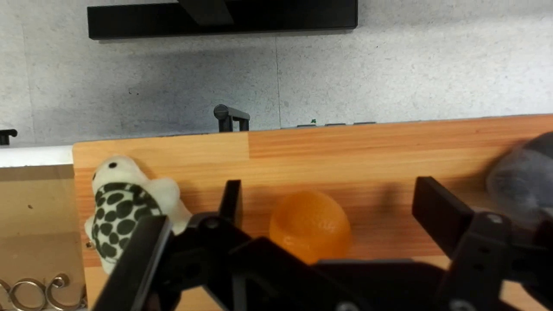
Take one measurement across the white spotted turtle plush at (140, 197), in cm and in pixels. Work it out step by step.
True span: about 5.7 cm
Endpoints: (85, 229), (172, 180)
Span in pixels = sqrt((172 - 85)^2 + (229 - 180)^2) = 100 px
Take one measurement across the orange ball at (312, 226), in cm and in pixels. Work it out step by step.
True span: about 4.3 cm
Endpoints: (279, 204), (348, 249)
Span in pixels = sqrt((348 - 279)^2 + (249 - 204)^2) = 82 px
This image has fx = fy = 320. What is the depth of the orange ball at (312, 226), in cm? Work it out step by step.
Distance from the camera = focal length * true span / span in pixels = 320 * 4.3 / 82 = 16.8 cm
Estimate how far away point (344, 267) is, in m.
0.09
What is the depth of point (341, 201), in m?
0.19
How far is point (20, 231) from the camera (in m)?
0.30
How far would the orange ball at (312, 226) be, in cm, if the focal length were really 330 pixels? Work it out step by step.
Distance from the camera = focal length * true span / span in pixels = 330 * 4.3 / 82 = 17.3 cm
